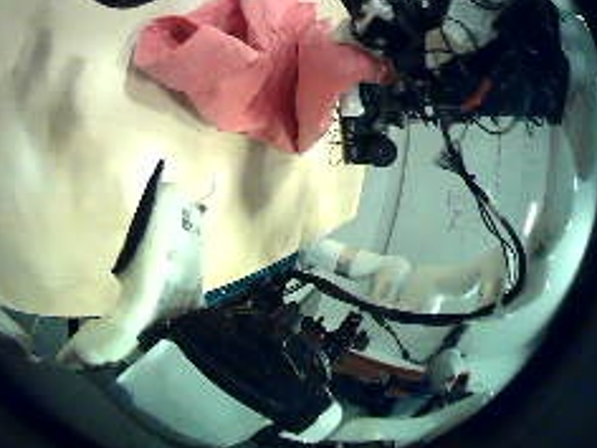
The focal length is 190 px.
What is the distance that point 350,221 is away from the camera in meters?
1.413

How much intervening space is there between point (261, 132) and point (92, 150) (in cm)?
21.8

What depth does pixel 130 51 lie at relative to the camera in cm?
8.1

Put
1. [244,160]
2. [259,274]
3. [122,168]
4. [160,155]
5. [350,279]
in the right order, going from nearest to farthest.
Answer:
1. [122,168]
2. [160,155]
3. [244,160]
4. [259,274]
5. [350,279]

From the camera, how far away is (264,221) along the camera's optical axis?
36.0 cm

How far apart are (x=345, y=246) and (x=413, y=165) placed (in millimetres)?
859

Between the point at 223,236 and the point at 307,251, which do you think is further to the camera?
the point at 307,251

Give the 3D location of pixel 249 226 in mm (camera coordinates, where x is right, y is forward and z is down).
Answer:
(-82, 331, 7)

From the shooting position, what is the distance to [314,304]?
159.8 centimetres

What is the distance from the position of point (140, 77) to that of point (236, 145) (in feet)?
0.502

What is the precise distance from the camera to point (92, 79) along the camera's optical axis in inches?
2.75

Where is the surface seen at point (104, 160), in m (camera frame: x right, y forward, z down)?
(-0.180, 0.119, -0.038)

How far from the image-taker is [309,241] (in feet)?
1.868

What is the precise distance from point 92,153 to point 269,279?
50.8 centimetres

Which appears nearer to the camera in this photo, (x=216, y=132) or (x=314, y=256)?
(x=216, y=132)

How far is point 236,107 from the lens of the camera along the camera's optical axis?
0.621ft

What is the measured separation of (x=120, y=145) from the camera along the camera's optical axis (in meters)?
0.124

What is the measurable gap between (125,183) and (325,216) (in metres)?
0.517

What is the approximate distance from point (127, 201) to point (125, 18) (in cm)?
19.1

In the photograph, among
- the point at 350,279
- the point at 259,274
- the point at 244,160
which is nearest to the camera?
the point at 244,160

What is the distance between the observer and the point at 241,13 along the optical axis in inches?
5.13

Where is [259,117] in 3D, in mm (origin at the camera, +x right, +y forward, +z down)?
(-52, 231, -142)

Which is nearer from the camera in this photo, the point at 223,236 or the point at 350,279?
the point at 223,236
